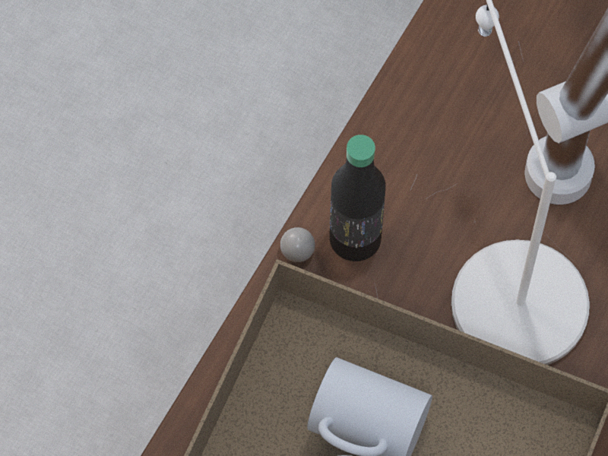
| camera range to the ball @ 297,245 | 248cm |
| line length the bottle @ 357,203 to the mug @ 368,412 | 23cm |
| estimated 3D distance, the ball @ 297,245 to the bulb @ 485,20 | 40cm |
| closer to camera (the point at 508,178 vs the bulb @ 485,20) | The bulb @ 485,20 |
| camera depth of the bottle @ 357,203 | 238cm |
